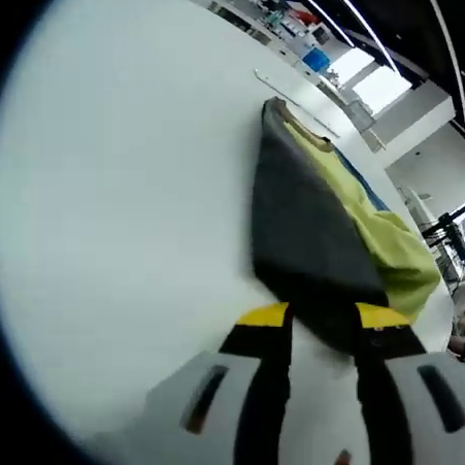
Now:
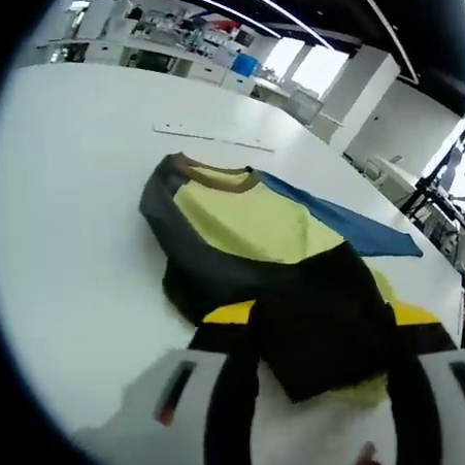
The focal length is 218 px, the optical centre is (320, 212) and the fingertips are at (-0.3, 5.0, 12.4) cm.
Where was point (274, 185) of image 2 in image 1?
[342, 159]
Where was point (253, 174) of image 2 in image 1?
[328, 144]
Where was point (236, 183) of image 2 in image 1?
[318, 143]
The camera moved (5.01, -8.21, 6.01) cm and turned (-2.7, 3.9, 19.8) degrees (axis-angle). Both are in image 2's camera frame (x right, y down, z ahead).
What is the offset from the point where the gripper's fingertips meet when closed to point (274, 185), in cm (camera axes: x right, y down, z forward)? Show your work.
Same point in image 1: (342, 159)
Lens distortion: small
With the camera's turn undone = (342, 159) rotated by (2.7, -3.9, -19.8) degrees = (306, 146)
Shift in y = 146 - 185 = -39 px
Pixels from centre = 146 - 212 = -66 px
Depth = (focal length * move down - pixels from centre * move ahead) / shift = (218 * (-8.21) - (-66) * 6.01) / (-39) = (-1789.78 - (-396.66)) / (-39) = -1393.12 / (-39) = 35.7 cm
Right of the camera ~ -7.6 cm
Down from the camera ~ -4.6 cm
From the fingertips = (right, down, depth) - fingertips = (-7.6, -4.6, 35.7) - (-0.3, 5.0, 12.4) = (-7.3, -9.6, 23.3) cm
Between the fingers? no
